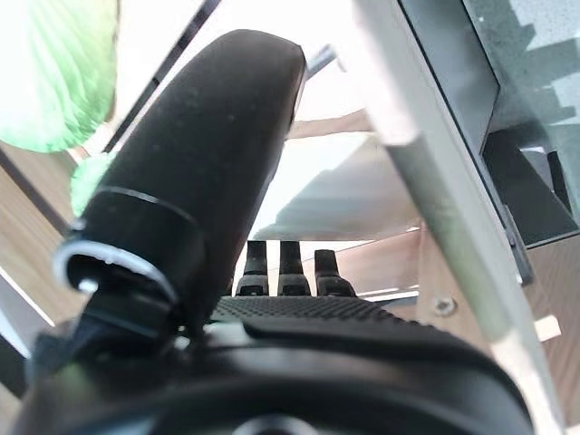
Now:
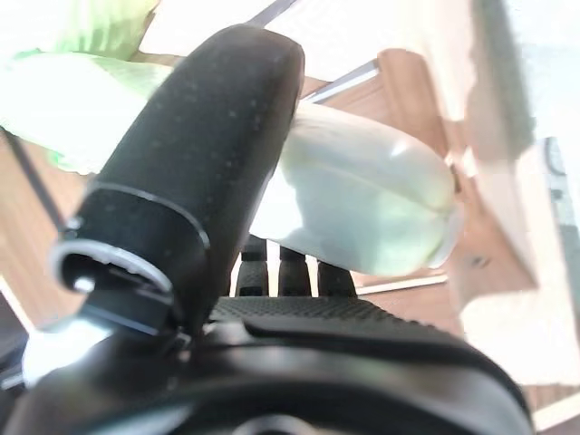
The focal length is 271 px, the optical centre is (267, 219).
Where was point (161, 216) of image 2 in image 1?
on the gripper
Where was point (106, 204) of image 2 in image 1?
on the gripper
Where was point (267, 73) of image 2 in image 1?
on the gripper
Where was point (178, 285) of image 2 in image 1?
on the gripper
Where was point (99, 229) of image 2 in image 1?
on the gripper
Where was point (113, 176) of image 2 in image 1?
on the gripper
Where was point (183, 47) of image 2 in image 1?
[146, 69]
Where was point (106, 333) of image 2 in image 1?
moved
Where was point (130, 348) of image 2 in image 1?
on the gripper
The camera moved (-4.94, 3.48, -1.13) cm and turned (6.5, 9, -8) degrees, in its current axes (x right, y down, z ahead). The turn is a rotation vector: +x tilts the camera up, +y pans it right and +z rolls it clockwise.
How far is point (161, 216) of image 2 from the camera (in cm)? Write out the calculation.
In image 1: it moves with the camera, so can't triangulate
Depth ~ 5.2 cm
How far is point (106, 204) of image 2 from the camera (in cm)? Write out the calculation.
In image 1: it moves with the camera, so can't triangulate
Depth ~ 5.2 cm
